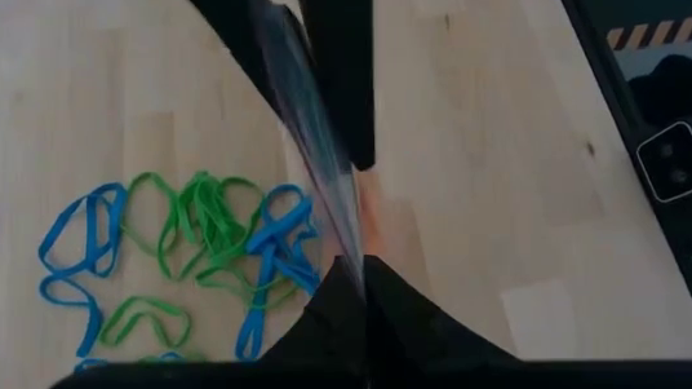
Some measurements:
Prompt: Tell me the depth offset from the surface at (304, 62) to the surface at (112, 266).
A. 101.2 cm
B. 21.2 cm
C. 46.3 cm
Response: B

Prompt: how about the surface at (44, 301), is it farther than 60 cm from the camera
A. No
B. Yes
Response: A

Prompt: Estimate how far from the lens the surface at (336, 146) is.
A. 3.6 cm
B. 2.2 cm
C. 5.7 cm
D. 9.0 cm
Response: D

